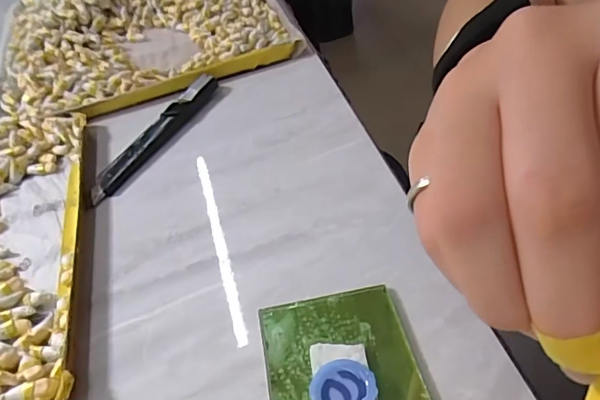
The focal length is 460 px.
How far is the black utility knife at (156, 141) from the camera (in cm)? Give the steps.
Edge pixels: (92, 199), (214, 77)
Physical size across the view ≈ 12.0 cm
Apparent size = √((214 - 92)² + (199 - 77)²) = 173 px
Depth = focal length · physical size / apparent size = 460 · 12.0 / 173 = 31.9 cm
